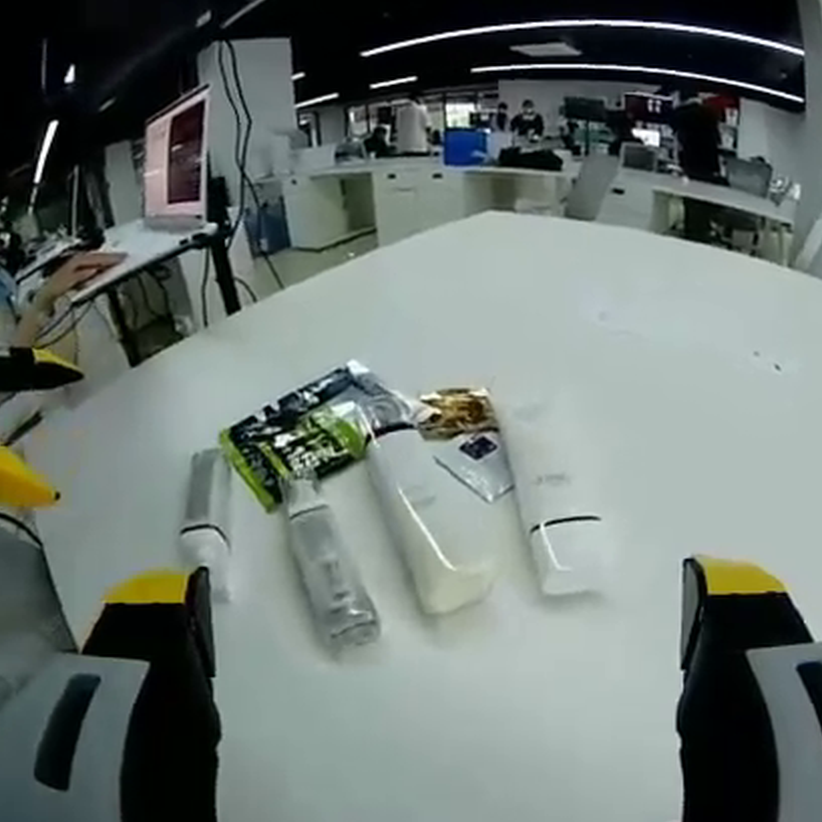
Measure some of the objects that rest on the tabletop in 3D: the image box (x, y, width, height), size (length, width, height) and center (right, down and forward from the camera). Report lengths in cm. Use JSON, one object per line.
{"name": "white plastic bottle", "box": [366, 400, 132, 215], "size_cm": [19.7, 4.3, 4.1], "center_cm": [-0.4, 4.4, 27.8]}
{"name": "white plastic bottle", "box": [496, 400, 113, 195], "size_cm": [17.7, 5.9, 3.1], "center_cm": [9.0, 4.3, 27.2]}

